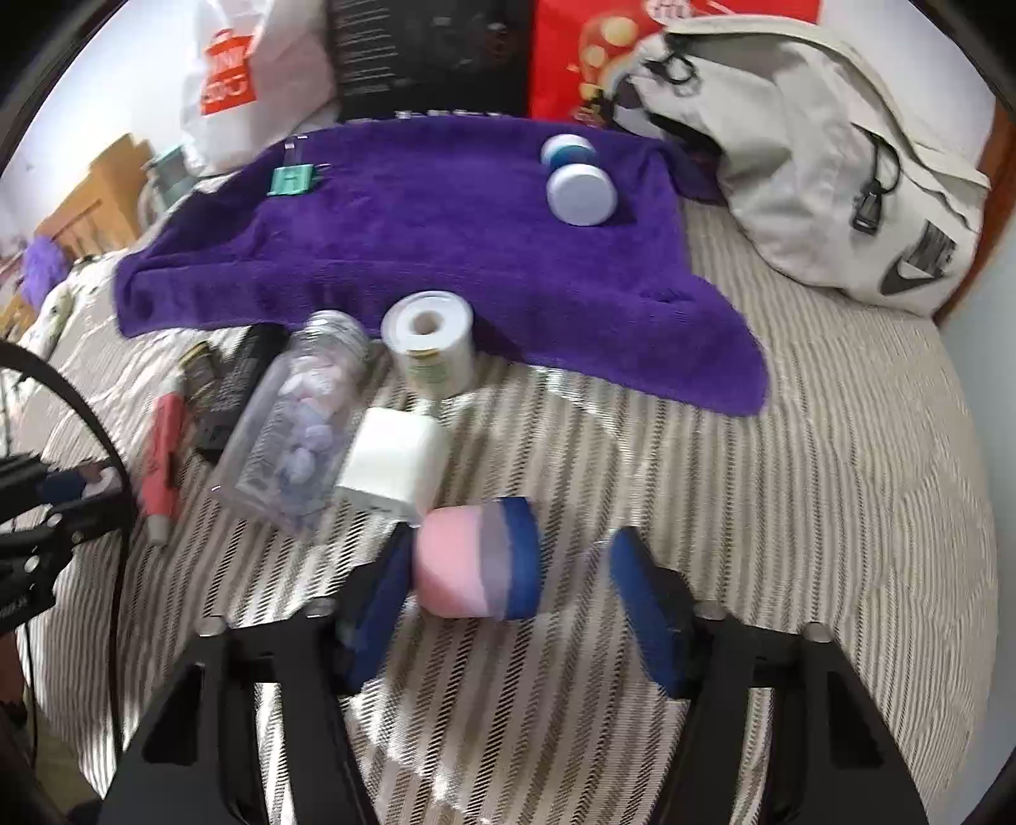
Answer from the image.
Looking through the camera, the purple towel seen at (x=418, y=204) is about 21.0 centimetres away.
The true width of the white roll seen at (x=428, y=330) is 2.9 centimetres.
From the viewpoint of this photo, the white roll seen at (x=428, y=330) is 13.1 centimetres away.
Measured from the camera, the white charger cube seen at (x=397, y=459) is 10.8 centimetres away.
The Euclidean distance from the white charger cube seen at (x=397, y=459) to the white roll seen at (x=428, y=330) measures 4.9 centimetres.
